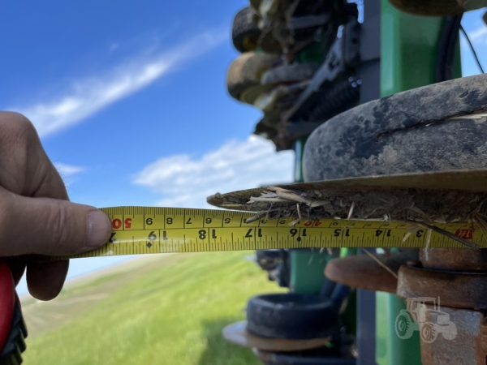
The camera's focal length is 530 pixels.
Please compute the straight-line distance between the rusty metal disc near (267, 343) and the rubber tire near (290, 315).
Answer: Approximately 0.11 metres
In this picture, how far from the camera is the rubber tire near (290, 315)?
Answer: Approximately 1.60 metres
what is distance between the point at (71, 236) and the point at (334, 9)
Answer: Approximately 1.16 metres
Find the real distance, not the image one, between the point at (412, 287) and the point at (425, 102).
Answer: Approximately 0.28 metres
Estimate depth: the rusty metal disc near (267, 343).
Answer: Approximately 1.62 metres
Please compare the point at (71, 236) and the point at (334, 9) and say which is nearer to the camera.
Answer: The point at (71, 236)
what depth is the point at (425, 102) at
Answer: Approximately 0.74 metres
